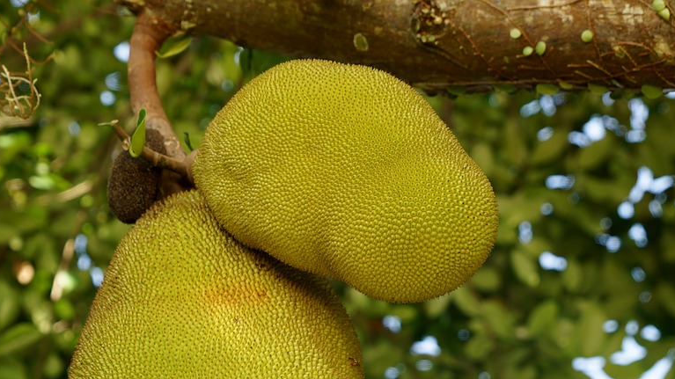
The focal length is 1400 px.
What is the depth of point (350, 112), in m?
1.216
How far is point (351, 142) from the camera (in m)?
1.199
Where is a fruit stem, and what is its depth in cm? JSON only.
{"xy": [148, 76], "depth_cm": 138.0}
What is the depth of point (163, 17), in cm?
140.2
